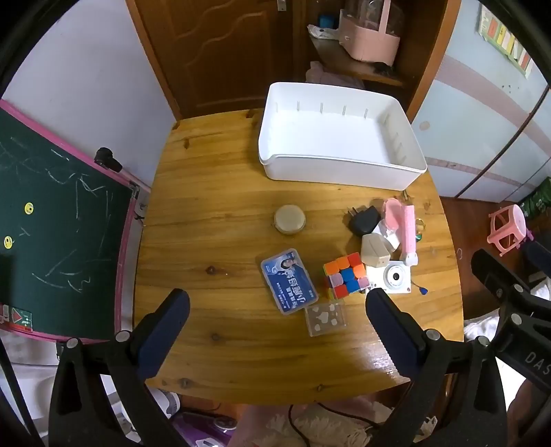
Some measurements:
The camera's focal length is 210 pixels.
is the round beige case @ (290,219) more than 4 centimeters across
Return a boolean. True
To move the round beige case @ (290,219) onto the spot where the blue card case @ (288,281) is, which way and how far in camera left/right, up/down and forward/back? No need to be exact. 1 centimeter left; 9 centimeters down; 5 centimeters back.
